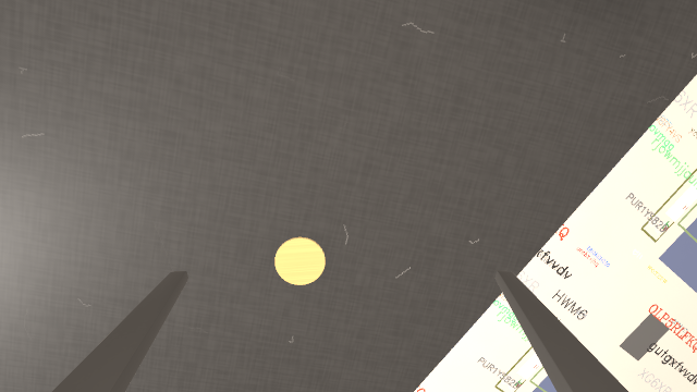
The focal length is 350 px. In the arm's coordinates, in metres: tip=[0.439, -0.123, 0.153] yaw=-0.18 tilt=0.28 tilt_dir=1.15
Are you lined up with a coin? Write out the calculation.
Coin: pixel (300, 260)
Spot straight below the gripper: (335, 228)
Offset right in the image ≈ -0.018 m
Offset up in the image ≈ -0.015 m
Image right, in the arm's axes = (cos(yaw), sin(yaw)) = (cos(-0.18), sin(-0.18)) = (0.984, -0.179)
Image up, in the arm's axes = (-sin(yaw), cos(yaw)) = (0.179, 0.984)
Move = offset right × image right + offset up × image up = -0.018 × (0.984, -0.179) + (-0.015) × (0.179, 0.984) = (-0.020, -0.012) m
Target = tip + move = (0.439, -0.123) + (-0.020, -0.012) = (0.419, -0.135) m
Distance to move = √((-0.020)² + (-0.012)²) = 0.023 m
Lined up (within 0.02 m)? 0.023 ≥ 0.02, so no
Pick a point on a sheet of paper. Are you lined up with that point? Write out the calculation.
Sheet of paper: pixel (608, 278)
Spot straight below the gripper: (335, 228)
Offset right in the image ≈ 0.153 m
Offset up in the image ≈ -0.031 m
Image right, in the arm's axes = (cos(yaw), sin(yaw)) = (cos(-0.18), sin(-0.18)) = (0.984, -0.179)
Image up, in the arm's axes = (-sin(yaw), cos(yaw)) = (0.179, 0.984)
Move = offset right × image right + offset up × image up = 0.153 × (0.984, -0.179) + (-0.031) × (0.179, 0.984) = (0.145, -0.058) m
Target = tip + move = (0.439, -0.123) + (0.145, -0.058) = (0.584, -0.181) m
Distance to move = √(0.145² + (-0.058)²) = 0.156 m
Lined up (within 0.02 m)? 0.156 ≥ 0.02, so no
